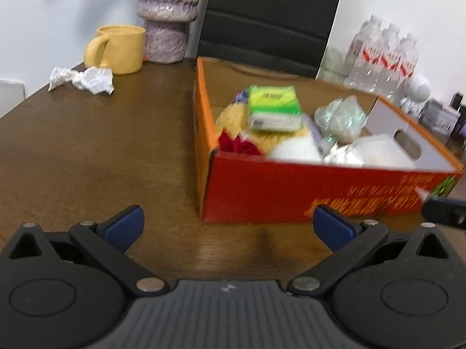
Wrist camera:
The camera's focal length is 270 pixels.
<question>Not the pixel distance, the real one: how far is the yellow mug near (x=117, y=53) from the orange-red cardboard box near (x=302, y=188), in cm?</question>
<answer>about 38.8 cm</answer>
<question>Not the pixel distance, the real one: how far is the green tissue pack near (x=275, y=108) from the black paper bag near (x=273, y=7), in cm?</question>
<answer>about 33.2 cm</answer>
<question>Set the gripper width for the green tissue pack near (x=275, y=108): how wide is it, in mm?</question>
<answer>about 51 mm</answer>
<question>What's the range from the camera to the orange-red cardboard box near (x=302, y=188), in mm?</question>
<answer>about 195 mm</answer>
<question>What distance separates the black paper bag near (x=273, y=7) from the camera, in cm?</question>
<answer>about 47.3 cm</answer>
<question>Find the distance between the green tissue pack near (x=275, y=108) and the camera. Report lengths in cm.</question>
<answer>about 24.2 cm</answer>
